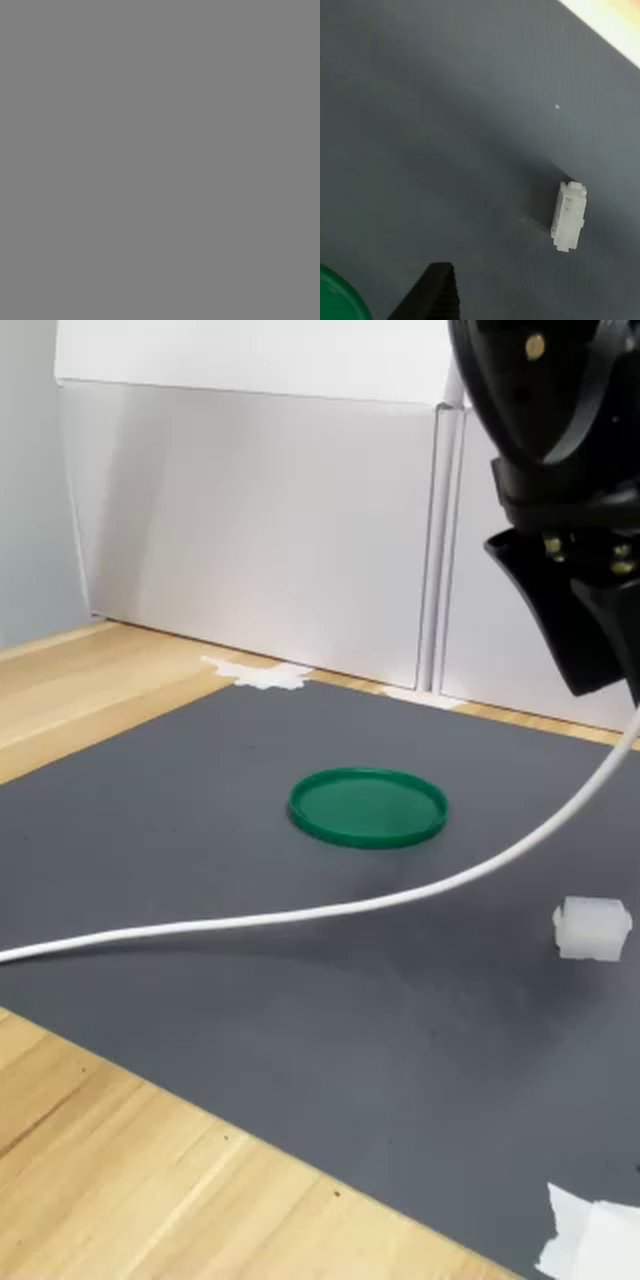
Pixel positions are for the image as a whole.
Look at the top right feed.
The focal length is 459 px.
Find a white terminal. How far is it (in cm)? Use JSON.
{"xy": [570, 217], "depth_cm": 20.0}
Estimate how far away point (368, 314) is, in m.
0.232
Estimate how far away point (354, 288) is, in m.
0.231
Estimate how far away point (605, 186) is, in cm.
21.9
